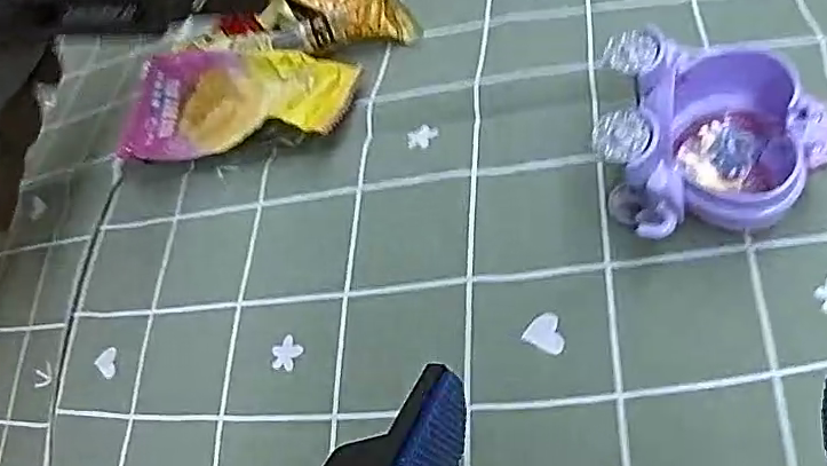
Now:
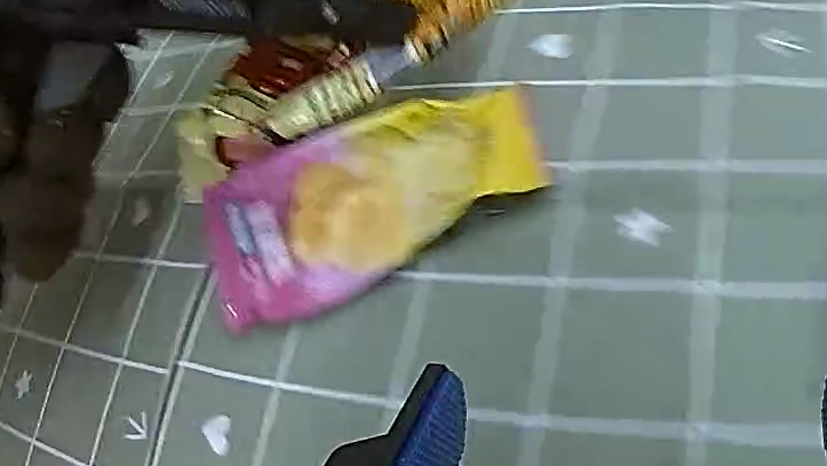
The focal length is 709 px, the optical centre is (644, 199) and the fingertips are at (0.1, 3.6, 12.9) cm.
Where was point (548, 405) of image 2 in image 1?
[357, 281]
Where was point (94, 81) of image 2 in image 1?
[29, 77]
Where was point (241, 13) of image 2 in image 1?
[134, 17]
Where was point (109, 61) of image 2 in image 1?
[42, 58]
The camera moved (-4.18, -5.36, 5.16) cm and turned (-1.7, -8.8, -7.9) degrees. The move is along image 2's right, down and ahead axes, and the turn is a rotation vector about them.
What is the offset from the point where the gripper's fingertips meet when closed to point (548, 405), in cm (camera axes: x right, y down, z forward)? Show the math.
Match in image 1: (357, 281)
Lens distortion: noticeable, but triangulation still works here
Corrected for the turn = (357, 281) rotated by (1.7, 8.8, 7.9) degrees = (471, 225)
Disparity in y = 225 - 405 = -180 px
Pixels from centre = 225 - 199 = 26 px
Depth = (focal length * move down - pixels from centre * move ahead) / disparity = (709 * (-5.36) - 26 * 5.16) / (-180) = (-3800.24 - 134.16) / (-180) = -3934.4 / (-180) = 21.9 cm
Right of the camera ≈ -3.1 cm
Down from the camera ≈ 6.6 cm
From the fingertips = (right, down, depth) - fingertips = (-3.1, 6.6, 21.9) - (0.1, 3.6, 12.9) = (-3.2, 3.0, 9.0) cm
Between the fingers? no
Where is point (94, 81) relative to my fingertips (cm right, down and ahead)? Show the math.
Match in image 1: (29, 77)
Lens distortion: too large to triangulate
Estimated depth ≈ 17.1 cm
Right of the camera ≈ -17.3 cm
Down from the camera ≈ -3.7 cm
From the fingertips = (right, down, depth) - fingertips = (-17.3, -3.7, 17.1) - (0.1, 3.6, 12.9) = (-17.4, -7.3, 4.2) cm
Between the fingers? no
